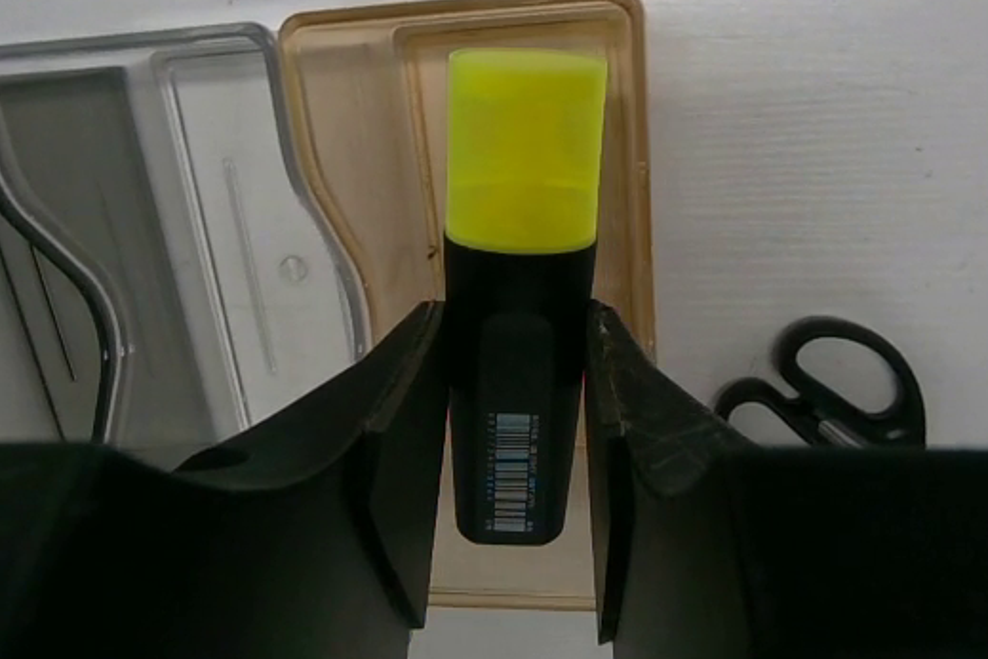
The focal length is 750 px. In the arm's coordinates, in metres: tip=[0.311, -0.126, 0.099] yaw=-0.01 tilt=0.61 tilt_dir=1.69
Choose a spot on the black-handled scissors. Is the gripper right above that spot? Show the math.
Black-handled scissors: at (836, 379)
Going straight down, the gripper lands at: (518, 321)
Gap right in the picture ≈ 0.091 m
Gap up in the picture ≈ -0.052 m
Picture right, in the arm's axes = (cos(yaw), sin(yaw)) = (cos(-0.01), sin(-0.01)) = (1.000, -0.010)
Picture up, in the arm's axes = (-sin(yaw), cos(yaw)) = (0.010, 1.000)
Move = gap right × picture right + gap up × picture up = 0.091 × (1.000, -0.010) + (-0.052) × (0.010, 1.000) = (0.090, -0.053) m
New position = tip + move = (0.311, -0.126) + (0.090, -0.053) = (0.401, -0.179) m
Length of the move = √(0.090² + (-0.053)²) = 0.104 m
Lined up (within 0.02 m)? 0.104 ≥ 0.02, so no
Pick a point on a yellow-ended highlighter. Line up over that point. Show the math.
Yellow-ended highlighter: at (522, 212)
Going straight down, the gripper lands at: (518, 321)
Gap right in the picture ≈ 0.003 m
Gap up in the picture ≈ 0.026 m
Picture right, in the arm's axes = (cos(yaw), sin(yaw)) = (cos(-0.01), sin(-0.01)) = (1.000, -0.010)
Picture up, in the arm's axes = (-sin(yaw), cos(yaw)) = (0.010, 1.000)
Move = gap right × picture right + gap up × picture up = 0.003 × (1.000, -0.010) + 0.026 × (0.010, 1.000) = (0.003, 0.026) m
New position = tip + move = (0.311, -0.126) + (0.003, 0.026) = (0.314, -0.100) m
Length of the move = √(0.003² + 0.026²) = 0.026 m
Lined up already (within 0.02 m)? 0.026 ≥ 0.02, so no
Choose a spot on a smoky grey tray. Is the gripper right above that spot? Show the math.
Smoky grey tray: at (56, 174)
Going straight down, the gripper lands at: (518, 321)
Gap right in the picture ≈ -0.175 m
Gap up in the picture ≈ 0.009 m
Picture right, in the arm's axes = (cos(yaw), sin(yaw)) = (cos(-0.01), sin(-0.01)) = (1.000, -0.010)
Picture up, in the arm's axes = (-sin(yaw), cos(yaw)) = (0.010, 1.000)
Move = gap right × picture right + gap up × picture up = -0.175 × (1.000, -0.010) + 0.009 × (0.010, 1.000) = (-0.175, 0.011) m
New position = tip + move = (0.311, -0.126) + (-0.175, 0.011) = (0.136, -0.115) m
Length of the move = √((-0.175)² + 0.011²) = 0.175 m
Lined up (within 0.02 m)? 0.175 ≥ 0.02, so no
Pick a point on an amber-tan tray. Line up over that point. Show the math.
Amber-tan tray: at (351, 136)
Going straight down, the gripper lands at: (518, 321)
Gap right in the picture ≈ -0.066 m
Gap up in the picture ≈ 0.023 m
Picture right, in the arm's axes = (cos(yaw), sin(yaw)) = (cos(-0.01), sin(-0.01)) = (1.000, -0.010)
Picture up, in the arm's axes = (-sin(yaw), cos(yaw)) = (0.010, 1.000)
Move = gap right × picture right + gap up × picture up = -0.066 × (1.000, -0.010) + 0.023 × (0.010, 1.000) = (-0.066, 0.024) m
New position = tip + move = (0.311, -0.126) + (-0.066, 0.024) = (0.245, -0.102) m
Length of the move = √((-0.066)² + 0.024²) = 0.070 m
Lined up already (within 0.02 m)? 0.070 ≥ 0.02, so no
